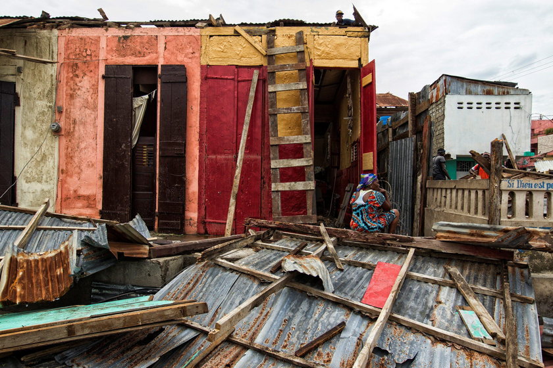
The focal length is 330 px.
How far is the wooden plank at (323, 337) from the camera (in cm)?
250.2
